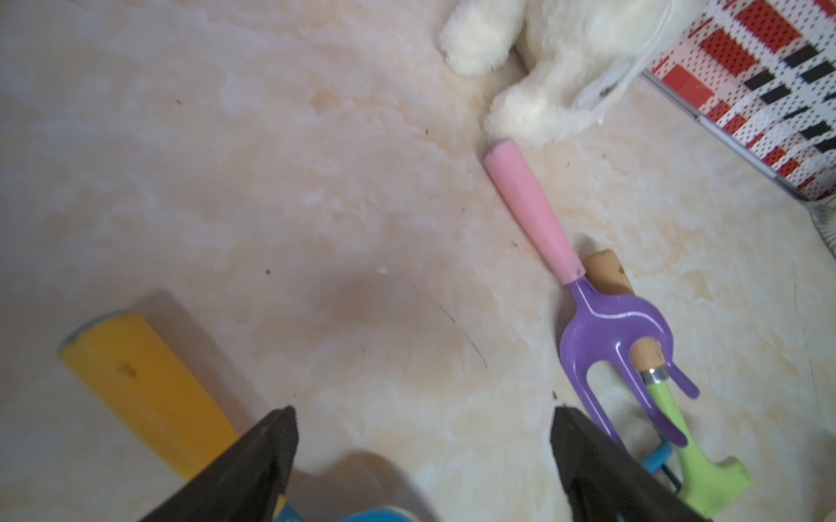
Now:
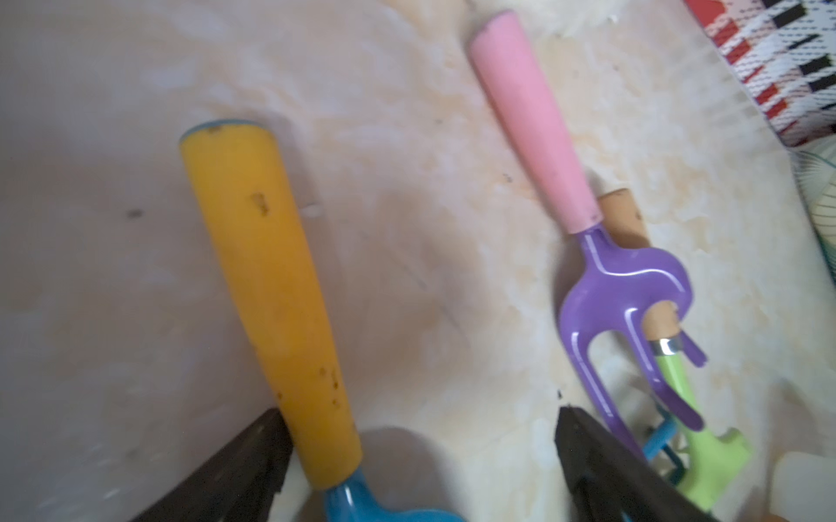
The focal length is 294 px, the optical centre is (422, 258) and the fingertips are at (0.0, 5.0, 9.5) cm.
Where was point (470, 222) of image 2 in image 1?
[486, 276]
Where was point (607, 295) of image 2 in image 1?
[597, 331]
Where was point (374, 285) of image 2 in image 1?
[419, 318]
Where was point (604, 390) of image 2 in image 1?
[603, 411]
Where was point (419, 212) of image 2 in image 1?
[449, 270]
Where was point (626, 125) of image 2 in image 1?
[616, 198]
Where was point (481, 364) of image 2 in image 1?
[496, 380]
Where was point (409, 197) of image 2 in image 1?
[443, 260]
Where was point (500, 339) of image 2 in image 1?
[511, 363]
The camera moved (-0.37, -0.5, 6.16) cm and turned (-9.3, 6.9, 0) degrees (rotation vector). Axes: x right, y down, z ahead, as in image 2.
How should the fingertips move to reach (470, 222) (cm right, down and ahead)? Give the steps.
In image 1: (486, 276)
Lens distortion: small
Without the rotation = (486, 276) rotated by (9.3, -6.9, 0) degrees = (450, 228)
Parallax in x = 450 - 470 = -20 px
Pixels from centre = 450 - 422 = 28 px
Depth = (focal length * move right - pixels from centre * move ahead) / parallax = (294 * (-0.37) - 28 * 6.16) / (-20) = (-108.78 - 172.48) / (-20) = -281.26 / (-20) = 14.1 cm
Right of the camera = (x - centre x) * depth / focal length = (470 - 422) * 14.1 / 294 = 2.3 cm
Down from the camera = (y - centre y) * depth / focal length = (222 - 258) * 14.1 / 294 = -1.7 cm
From the fingertips = (right, down, depth) - fingertips = (2.3, -1.7, 14.1) - (0.0, 5.0, 9.5) = (2.3, -6.7, 4.6) cm
Would closing now pinch that exact spot? no
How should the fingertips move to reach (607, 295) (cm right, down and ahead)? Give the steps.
In image 1: (597, 331)
Lens distortion: small
Without the rotation = (597, 331) rotated by (9.3, -6.9, 0) degrees = (548, 279)
Parallax in x = 548 - 607 = -59 px
Pixels from centre = 548 - 422 = 126 px
Depth = (focal length * move right - pixels from centre * move ahead) / parallax = (294 * (-0.37) - 126 * 6.16) / (-59) = (-108.78 - 776.16) / (-59) = -884.94 / (-59) = 15.0 cm
Right of the camera = (x - centre x) * depth / focal length = (607 - 422) * 15.0 / 294 = 9.4 cm
Down from the camera = (y - centre y) * depth / focal length = (295 - 258) * 15.0 / 294 = 1.9 cm
From the fingertips = (right, down, depth) - fingertips = (9.4, 1.9, 15.0) - (0.0, 5.0, 9.5) = (9.4, -3.1, 5.5) cm
Would closing now pinch that exact spot? no
